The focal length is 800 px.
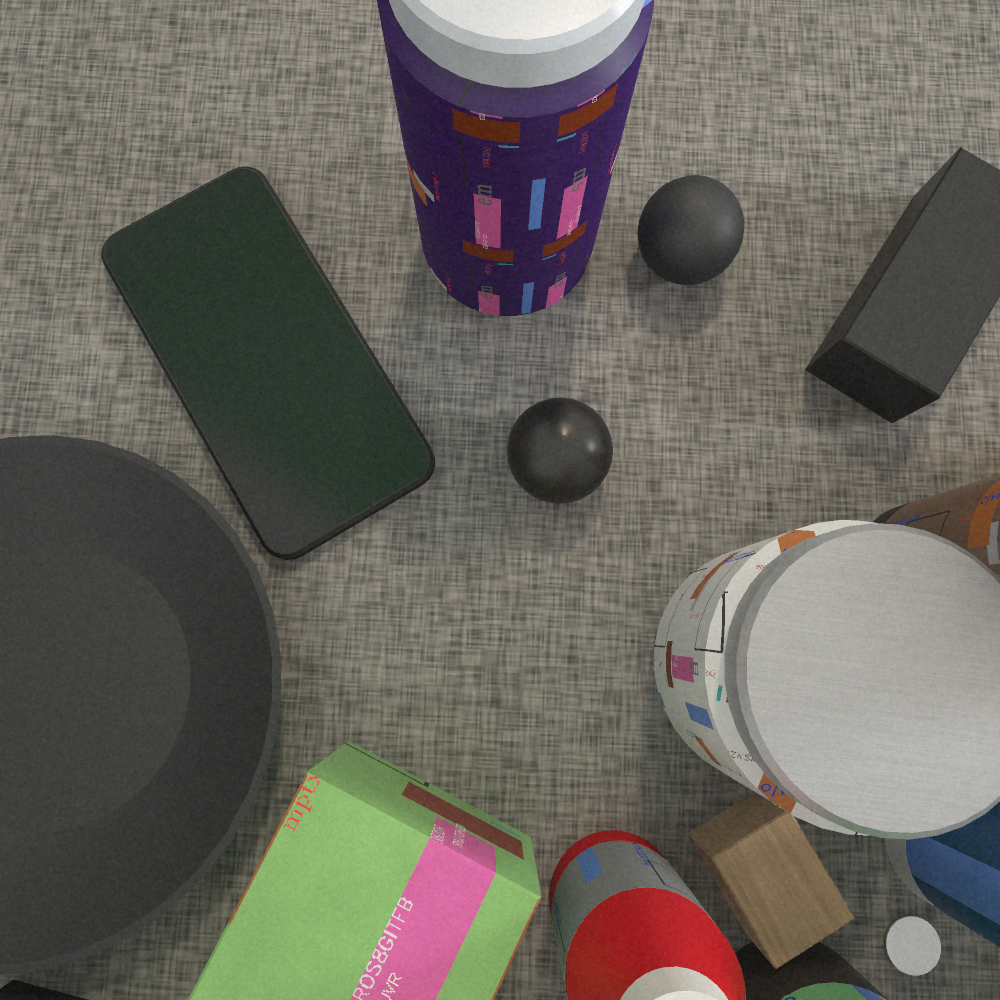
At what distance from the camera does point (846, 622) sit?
20.5 cm

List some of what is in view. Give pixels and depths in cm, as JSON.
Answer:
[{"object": "block", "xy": [920, 295], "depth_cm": 28.6}]

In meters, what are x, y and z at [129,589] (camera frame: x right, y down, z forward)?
(-0.138, 0.033, 0.298)

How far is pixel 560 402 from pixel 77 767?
0.22m

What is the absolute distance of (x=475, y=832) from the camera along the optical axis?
25.5cm

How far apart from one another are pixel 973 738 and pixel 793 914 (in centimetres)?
9.3

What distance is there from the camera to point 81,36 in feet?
1.12

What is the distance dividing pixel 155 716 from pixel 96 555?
2.53 inches

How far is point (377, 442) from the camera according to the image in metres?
0.30

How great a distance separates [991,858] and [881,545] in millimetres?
103

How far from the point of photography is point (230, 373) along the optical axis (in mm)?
308

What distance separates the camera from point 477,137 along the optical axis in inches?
8.01

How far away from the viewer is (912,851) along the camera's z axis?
27.0 cm

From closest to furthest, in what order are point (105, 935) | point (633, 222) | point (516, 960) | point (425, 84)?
point (425, 84), point (105, 935), point (516, 960), point (633, 222)

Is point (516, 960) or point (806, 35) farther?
point (806, 35)

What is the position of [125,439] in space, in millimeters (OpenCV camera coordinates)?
(-146, -24, 312)

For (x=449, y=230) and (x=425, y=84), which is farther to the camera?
(x=449, y=230)

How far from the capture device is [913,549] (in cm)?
20.8
